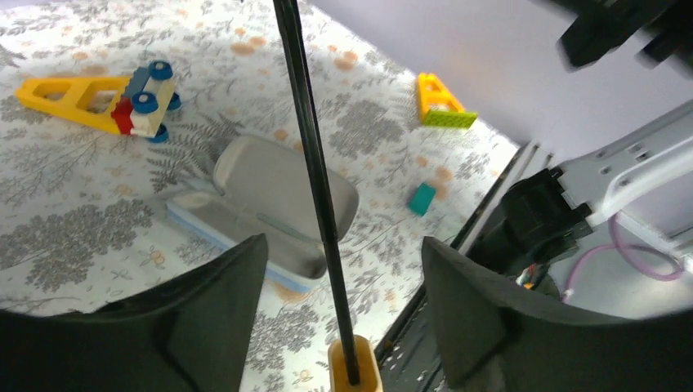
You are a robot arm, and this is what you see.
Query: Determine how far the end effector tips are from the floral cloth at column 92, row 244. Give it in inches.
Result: I'd put it at 12.8 in.
